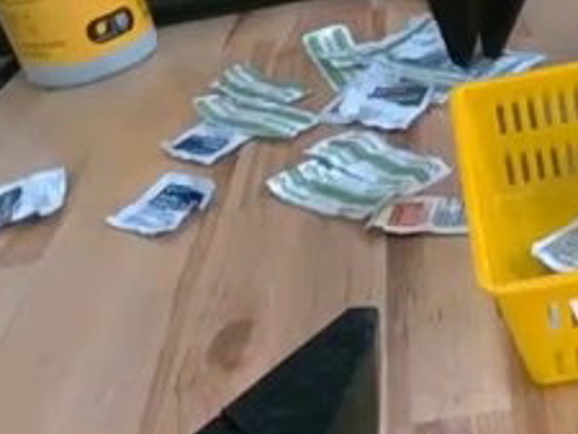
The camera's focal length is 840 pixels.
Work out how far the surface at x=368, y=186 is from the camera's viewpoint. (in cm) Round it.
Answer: Roughly 42cm.
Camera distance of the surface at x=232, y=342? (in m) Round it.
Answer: Roughly 0.35m.
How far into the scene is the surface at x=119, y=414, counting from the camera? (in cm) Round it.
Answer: Roughly 33cm.
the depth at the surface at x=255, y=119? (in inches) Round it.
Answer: Roughly 21in.
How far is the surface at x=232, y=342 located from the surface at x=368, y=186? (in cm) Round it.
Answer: Roughly 12cm.
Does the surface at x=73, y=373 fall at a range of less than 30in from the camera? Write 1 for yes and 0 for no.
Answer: 1
